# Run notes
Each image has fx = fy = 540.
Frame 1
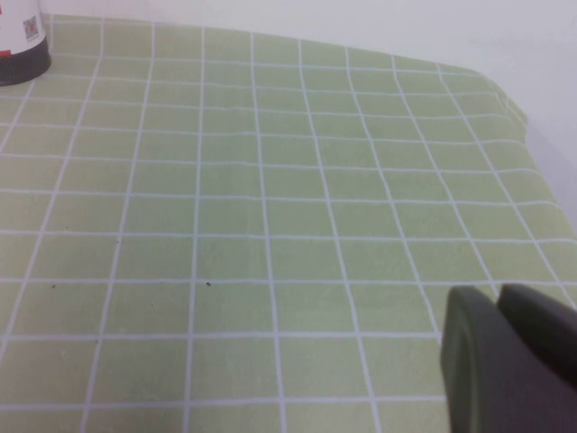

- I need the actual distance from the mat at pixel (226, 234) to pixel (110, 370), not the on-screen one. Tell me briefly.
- Roughly 12.1 cm in a straight line.
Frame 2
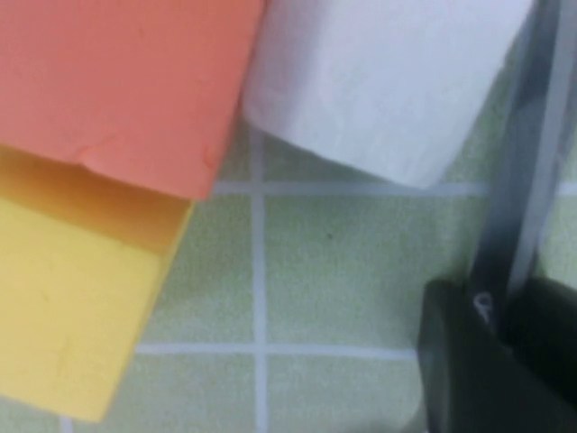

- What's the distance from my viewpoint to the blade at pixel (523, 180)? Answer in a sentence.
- It's roughly 11.0 cm from the lens.
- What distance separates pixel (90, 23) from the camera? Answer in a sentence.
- I'd estimate 6.6 cm.
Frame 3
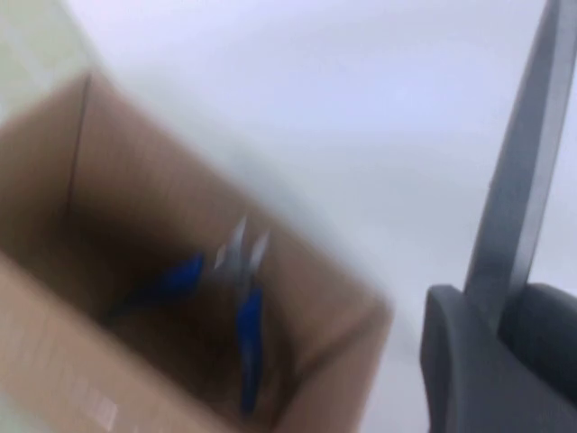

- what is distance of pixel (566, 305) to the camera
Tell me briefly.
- Estimated at 10.3 cm.
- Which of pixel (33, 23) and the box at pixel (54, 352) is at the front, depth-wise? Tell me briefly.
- The box at pixel (54, 352).
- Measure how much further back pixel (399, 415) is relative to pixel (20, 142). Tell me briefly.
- 12.4 cm more distance.
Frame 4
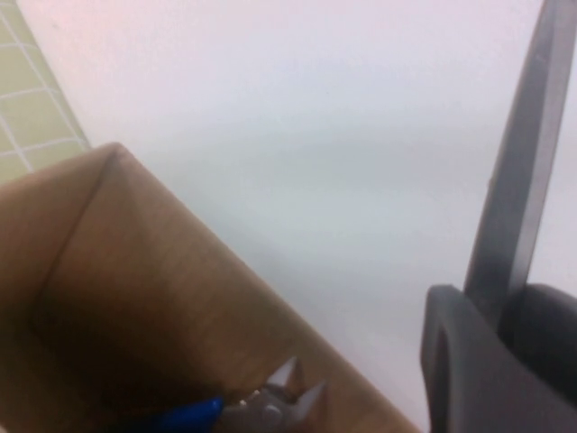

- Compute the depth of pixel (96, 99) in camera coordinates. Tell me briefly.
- Depth: 52.9 cm.
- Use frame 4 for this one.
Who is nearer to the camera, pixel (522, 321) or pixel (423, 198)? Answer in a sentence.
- The nearer one is pixel (522, 321).
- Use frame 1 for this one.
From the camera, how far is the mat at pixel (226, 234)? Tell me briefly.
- Approximately 37.0 cm.
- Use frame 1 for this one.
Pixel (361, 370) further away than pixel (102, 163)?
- No
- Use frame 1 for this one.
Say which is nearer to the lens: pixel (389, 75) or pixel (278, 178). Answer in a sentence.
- That would be pixel (278, 178).
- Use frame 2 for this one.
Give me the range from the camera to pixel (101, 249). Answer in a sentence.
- The depth is 7.8 cm.
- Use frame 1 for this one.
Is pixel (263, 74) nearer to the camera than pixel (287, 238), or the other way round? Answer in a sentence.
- That's pixel (287, 238).
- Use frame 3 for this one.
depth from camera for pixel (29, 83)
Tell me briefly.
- 42.1 cm, roughly.
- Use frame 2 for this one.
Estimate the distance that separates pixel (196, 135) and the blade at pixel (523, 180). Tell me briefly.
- Approximately 7.2 cm.
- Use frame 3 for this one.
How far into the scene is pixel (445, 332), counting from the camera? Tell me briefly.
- 10.4 cm or so.
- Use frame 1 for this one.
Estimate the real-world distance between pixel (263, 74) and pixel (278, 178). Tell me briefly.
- About 14.9 cm.
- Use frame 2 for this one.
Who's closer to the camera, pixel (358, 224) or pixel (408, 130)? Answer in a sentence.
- Pixel (408, 130) is the nearer one.
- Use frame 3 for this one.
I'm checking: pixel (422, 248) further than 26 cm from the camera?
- Yes
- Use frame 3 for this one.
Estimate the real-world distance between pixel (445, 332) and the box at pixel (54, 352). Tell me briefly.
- ~18.5 cm
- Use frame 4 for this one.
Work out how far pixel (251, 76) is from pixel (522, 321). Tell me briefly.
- Approximately 36.6 cm.
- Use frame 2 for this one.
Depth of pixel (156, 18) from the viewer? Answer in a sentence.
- The camera is 6.6 cm from pixel (156, 18).
